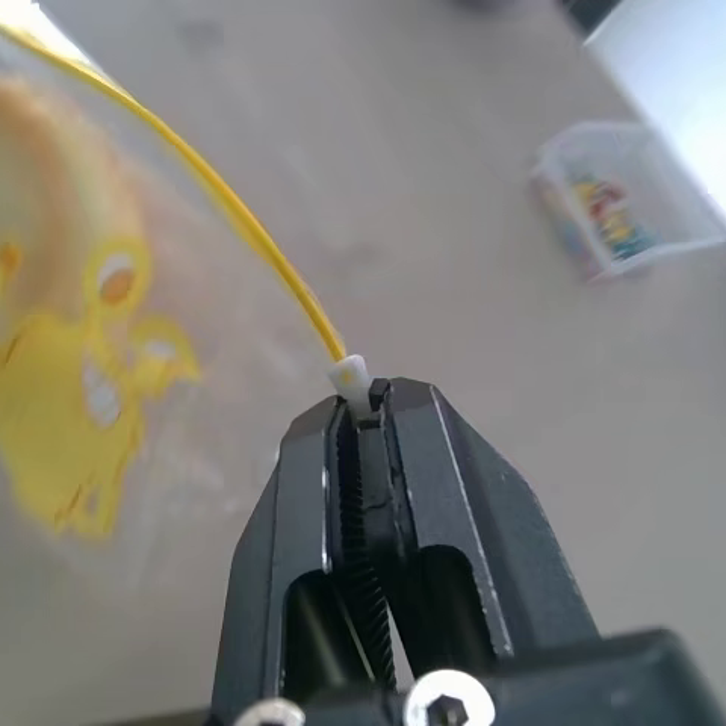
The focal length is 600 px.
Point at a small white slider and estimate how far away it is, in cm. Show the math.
Location: (351, 372)
Endpoints: (341, 359), (370, 416)
Size in the image = sqrt((370 - 341)^2 + (416 - 359)^2) = 64 px
True size ≈ 1.0 cm
Distance from the camera = focal length * true size / size in the image = 600 * 1.0 / 64 = 9.4 cm
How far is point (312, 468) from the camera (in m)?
0.075
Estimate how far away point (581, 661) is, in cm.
4.6
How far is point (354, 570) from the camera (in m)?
0.067
